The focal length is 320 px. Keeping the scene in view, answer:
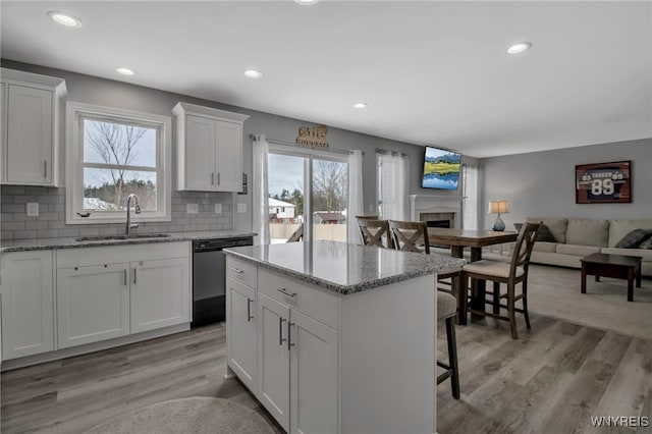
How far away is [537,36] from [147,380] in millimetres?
3695

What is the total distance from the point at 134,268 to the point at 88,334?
603 millimetres

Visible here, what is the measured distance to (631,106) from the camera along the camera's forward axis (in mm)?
3926

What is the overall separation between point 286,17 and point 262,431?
8.21 ft

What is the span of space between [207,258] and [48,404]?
152 centimetres

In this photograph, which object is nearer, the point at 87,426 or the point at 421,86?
the point at 87,426

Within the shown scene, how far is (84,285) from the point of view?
2576mm

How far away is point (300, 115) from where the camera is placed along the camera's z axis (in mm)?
4320

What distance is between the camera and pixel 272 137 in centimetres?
428

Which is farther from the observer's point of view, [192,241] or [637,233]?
[637,233]

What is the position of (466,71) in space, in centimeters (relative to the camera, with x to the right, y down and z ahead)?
(129, -134, 295)

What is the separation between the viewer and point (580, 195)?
648 cm

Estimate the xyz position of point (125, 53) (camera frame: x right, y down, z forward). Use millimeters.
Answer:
(-1622, -1325, 2598)

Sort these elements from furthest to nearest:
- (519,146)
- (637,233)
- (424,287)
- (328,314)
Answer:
(519,146), (637,233), (424,287), (328,314)

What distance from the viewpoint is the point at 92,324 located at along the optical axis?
103 inches

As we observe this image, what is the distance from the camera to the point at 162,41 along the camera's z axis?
241cm

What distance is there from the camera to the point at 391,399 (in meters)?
1.37

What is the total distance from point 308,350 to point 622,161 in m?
7.43

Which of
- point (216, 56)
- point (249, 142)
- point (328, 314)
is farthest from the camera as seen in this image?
point (249, 142)

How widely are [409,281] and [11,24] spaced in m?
3.09

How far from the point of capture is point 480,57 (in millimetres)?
2672

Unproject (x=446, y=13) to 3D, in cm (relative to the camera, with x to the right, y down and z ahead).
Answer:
(78, -132, 208)

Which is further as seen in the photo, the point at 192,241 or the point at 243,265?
the point at 192,241
